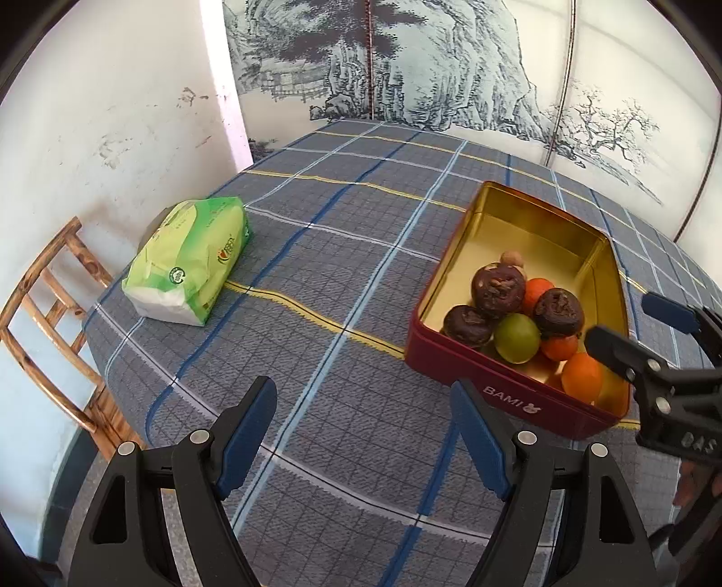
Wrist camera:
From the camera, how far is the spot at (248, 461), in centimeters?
7.2 cm
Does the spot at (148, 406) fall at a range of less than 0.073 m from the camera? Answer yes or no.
no
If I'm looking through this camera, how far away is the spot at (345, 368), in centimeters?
19.9 cm
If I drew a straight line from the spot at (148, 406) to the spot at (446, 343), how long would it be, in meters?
0.233 m
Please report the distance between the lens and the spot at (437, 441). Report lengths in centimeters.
16.4 cm
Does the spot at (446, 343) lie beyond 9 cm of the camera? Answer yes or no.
yes
